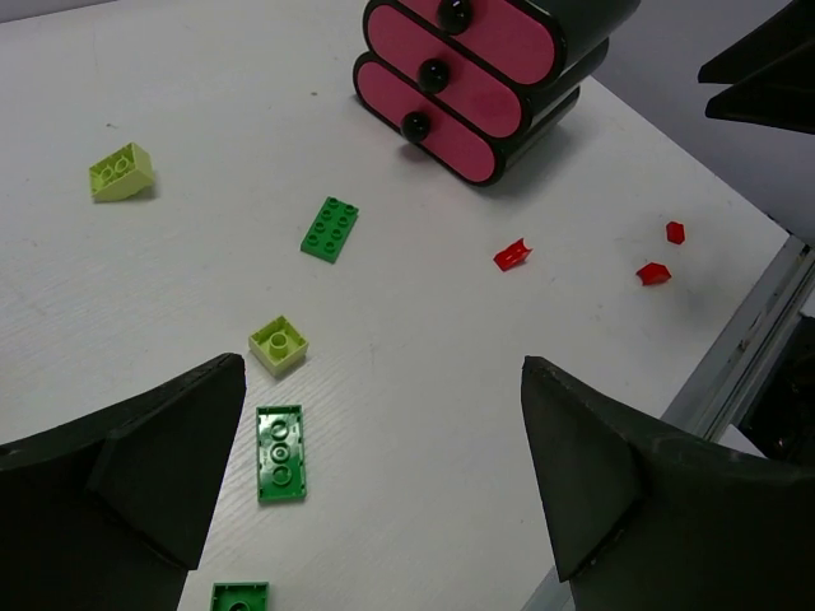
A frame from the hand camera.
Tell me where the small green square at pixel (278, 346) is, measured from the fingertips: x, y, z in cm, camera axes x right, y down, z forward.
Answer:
(-8.3, 1.0, 21.9)
